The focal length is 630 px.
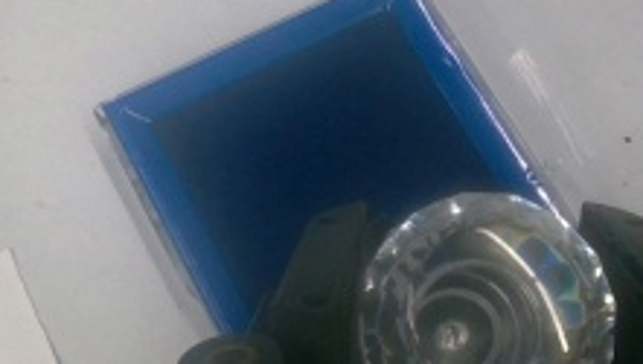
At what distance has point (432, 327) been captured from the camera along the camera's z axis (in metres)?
0.08

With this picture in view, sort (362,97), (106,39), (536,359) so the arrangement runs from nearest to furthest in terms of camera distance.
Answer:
1. (536,359)
2. (362,97)
3. (106,39)

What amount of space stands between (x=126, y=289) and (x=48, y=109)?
5.4cm

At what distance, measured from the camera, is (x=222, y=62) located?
16.5 centimetres

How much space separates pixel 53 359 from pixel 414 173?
98 millimetres

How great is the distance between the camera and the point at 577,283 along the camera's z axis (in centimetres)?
8.1

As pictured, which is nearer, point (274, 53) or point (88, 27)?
point (274, 53)

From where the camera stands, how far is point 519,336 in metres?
0.08

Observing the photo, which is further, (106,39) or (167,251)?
(106,39)

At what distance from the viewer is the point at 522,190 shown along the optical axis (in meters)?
0.15

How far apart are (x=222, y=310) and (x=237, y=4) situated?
8.9cm

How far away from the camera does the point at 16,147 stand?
179 mm

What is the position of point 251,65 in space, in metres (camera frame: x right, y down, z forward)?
(-0.016, -0.029, 0.165)

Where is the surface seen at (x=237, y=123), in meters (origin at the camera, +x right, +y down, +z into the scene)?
(-0.020, -0.014, 0.161)

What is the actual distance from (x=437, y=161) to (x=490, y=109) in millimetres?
19

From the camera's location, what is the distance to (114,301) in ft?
0.54

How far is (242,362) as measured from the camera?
0.07m

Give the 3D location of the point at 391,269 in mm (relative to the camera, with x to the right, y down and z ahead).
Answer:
(10, 12, 85)

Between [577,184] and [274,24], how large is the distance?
0.09m

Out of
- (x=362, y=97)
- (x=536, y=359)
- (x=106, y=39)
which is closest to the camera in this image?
(x=536, y=359)

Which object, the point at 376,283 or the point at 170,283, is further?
the point at 170,283

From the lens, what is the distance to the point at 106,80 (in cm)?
18.3
